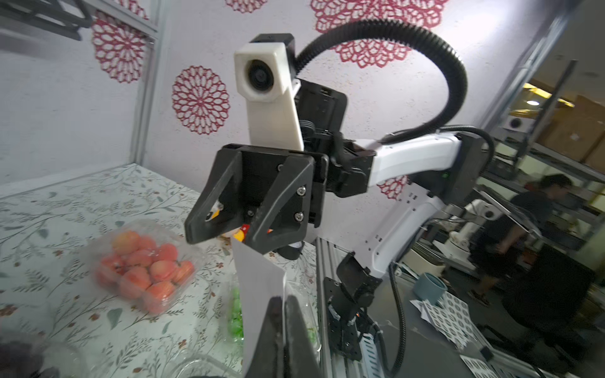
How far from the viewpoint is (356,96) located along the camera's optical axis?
0.650 m

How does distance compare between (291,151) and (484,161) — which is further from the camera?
(484,161)

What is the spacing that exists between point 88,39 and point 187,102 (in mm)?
261

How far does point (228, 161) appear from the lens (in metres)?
0.168

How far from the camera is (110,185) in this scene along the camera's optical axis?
1.990 feet

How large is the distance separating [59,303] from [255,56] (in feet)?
1.471

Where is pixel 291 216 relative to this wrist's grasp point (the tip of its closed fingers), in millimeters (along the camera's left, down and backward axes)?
(-3, -27, -82)

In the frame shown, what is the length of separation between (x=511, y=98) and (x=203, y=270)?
0.897 meters

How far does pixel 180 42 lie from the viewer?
2.193 feet

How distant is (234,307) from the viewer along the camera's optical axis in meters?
0.371

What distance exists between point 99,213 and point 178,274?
0.293 metres

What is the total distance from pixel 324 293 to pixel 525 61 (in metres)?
0.769

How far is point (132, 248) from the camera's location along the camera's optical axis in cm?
37.7

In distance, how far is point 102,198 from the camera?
54.9 cm

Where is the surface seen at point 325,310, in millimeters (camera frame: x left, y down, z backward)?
(-87, 273, -497)

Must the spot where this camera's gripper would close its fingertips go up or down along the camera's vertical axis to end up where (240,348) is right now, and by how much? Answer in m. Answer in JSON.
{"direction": "down", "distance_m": 0.209}

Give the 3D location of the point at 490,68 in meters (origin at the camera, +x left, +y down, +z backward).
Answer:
(-0.558, -0.305, -0.580)

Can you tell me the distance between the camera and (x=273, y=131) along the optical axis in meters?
0.181

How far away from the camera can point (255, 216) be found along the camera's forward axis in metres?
0.142

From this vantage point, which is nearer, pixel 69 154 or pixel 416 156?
pixel 416 156

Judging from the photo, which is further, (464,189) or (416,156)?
(464,189)

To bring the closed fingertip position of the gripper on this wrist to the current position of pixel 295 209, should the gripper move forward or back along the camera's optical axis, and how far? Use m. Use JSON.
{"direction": "forward", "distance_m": 0.079}

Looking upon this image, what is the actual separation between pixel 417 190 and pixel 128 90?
836 millimetres

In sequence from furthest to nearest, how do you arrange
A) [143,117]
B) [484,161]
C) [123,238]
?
[143,117]
[123,238]
[484,161]

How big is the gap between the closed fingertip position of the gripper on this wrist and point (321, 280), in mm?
540

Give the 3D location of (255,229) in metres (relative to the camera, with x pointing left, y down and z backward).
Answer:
(0.021, 0.026, -0.136)

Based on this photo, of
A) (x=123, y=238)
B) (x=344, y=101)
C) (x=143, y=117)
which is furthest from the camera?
(x=143, y=117)
